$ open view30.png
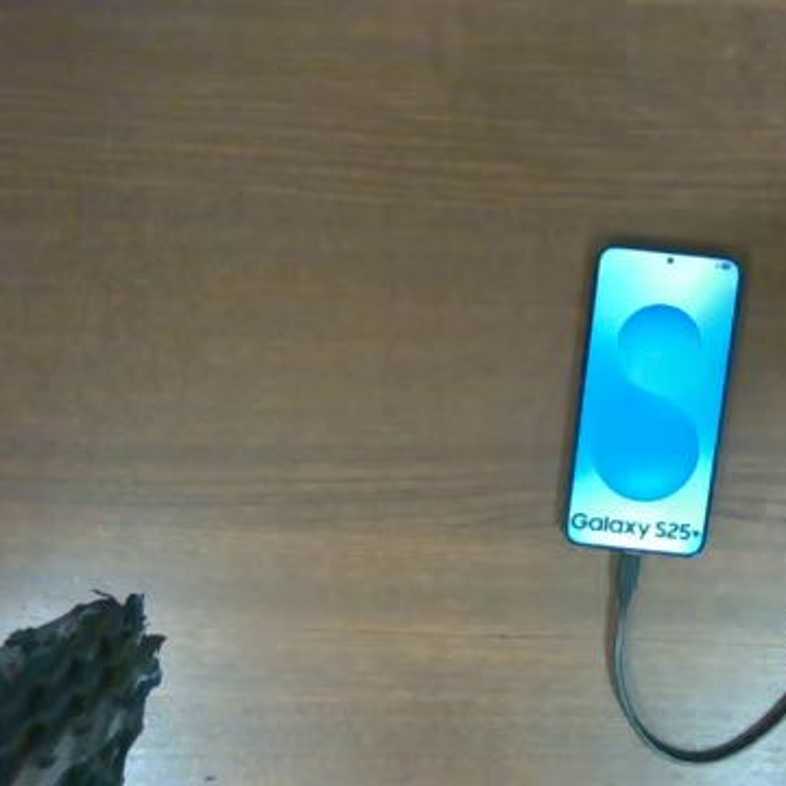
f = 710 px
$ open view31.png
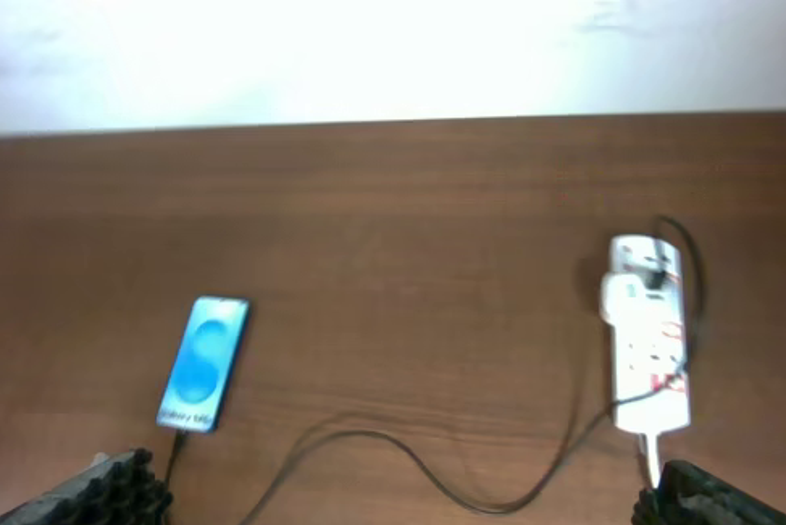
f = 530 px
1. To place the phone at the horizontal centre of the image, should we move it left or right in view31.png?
right
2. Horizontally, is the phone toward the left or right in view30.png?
right
